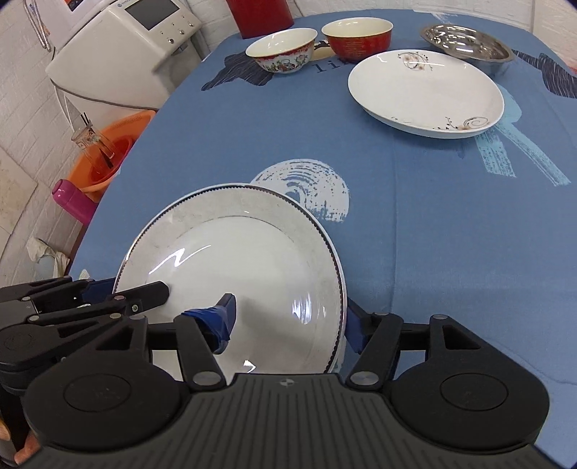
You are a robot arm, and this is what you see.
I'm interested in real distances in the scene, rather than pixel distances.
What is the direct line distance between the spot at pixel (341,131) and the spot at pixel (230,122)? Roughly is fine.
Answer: Roughly 16 cm.
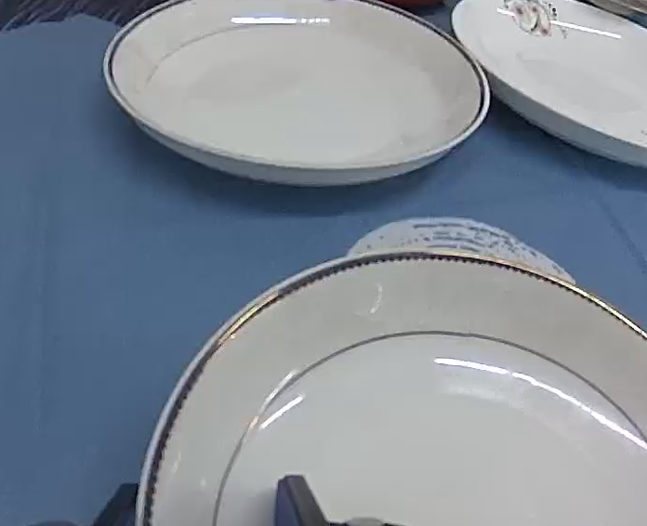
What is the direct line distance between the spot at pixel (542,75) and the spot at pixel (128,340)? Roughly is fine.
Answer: Roughly 29 cm.
